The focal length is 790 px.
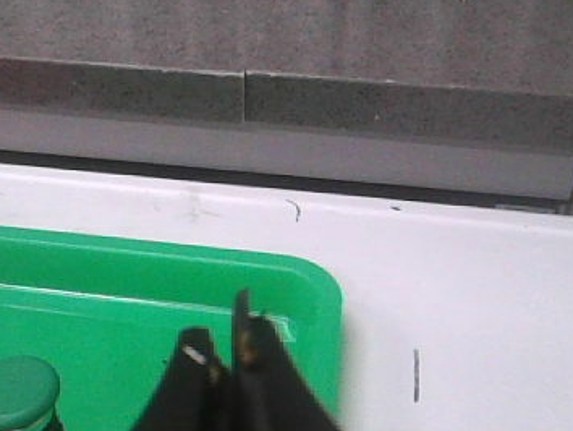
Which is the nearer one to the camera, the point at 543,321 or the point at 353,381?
the point at 353,381

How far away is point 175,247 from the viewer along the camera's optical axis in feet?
1.557

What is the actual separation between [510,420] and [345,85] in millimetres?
227

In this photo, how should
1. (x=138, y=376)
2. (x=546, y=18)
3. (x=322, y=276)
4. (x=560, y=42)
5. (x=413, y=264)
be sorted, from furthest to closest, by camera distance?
1. (x=546, y=18)
2. (x=560, y=42)
3. (x=413, y=264)
4. (x=322, y=276)
5. (x=138, y=376)

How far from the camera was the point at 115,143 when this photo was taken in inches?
23.22

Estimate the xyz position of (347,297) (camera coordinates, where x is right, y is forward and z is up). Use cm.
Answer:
(3.6, 49.2, -4.9)

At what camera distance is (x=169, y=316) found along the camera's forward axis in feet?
1.541

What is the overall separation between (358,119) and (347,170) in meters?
0.053

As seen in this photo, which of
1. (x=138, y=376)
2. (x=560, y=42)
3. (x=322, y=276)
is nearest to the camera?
(x=138, y=376)

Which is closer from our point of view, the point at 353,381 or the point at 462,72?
the point at 353,381

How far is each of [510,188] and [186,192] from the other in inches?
8.97

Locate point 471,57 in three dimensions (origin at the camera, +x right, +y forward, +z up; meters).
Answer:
(0.126, 0.557, 0.109)

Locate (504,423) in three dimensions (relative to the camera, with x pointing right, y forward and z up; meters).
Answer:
(0.108, 0.420, -0.103)

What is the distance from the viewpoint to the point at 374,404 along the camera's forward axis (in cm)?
42.7

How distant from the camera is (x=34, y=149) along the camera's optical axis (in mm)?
606

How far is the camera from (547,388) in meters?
0.440

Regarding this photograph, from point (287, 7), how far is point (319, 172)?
0.470 feet

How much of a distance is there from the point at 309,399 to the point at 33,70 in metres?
0.507

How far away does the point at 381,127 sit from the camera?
0.541 meters

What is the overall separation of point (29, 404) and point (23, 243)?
18.1 centimetres

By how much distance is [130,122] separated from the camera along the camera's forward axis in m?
0.576

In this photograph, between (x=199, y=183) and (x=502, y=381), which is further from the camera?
(x=199, y=183)

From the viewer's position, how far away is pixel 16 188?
1.893 feet
